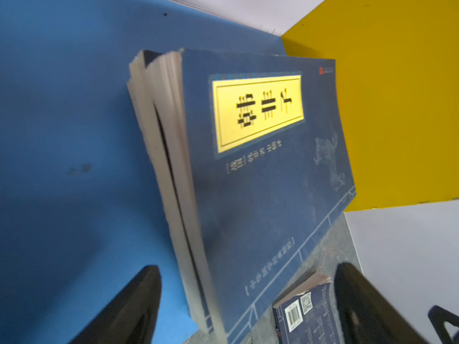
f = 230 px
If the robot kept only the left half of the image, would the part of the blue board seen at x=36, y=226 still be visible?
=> yes
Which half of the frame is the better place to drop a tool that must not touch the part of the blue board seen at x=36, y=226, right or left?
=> right
